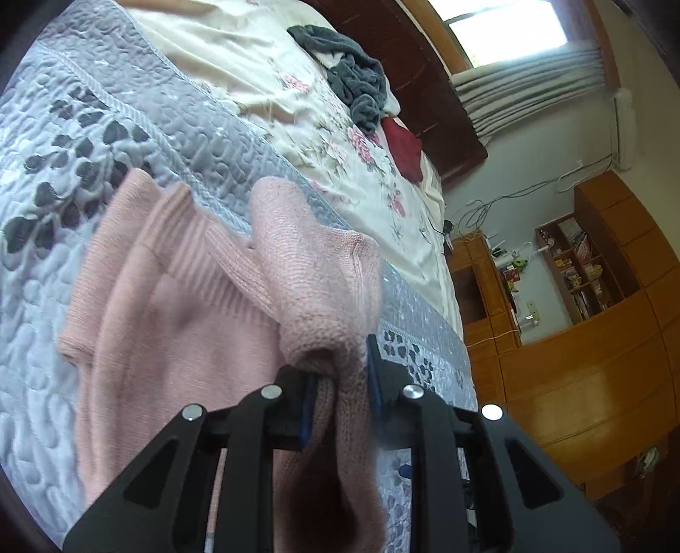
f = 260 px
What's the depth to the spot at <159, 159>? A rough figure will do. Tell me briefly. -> Close to 187mm.
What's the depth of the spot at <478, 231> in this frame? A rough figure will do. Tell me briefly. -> Approximately 2228mm.
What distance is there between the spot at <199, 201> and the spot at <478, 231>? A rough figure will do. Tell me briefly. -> Around 2497mm.
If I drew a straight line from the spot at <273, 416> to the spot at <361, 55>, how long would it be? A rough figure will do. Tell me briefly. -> About 1251mm.
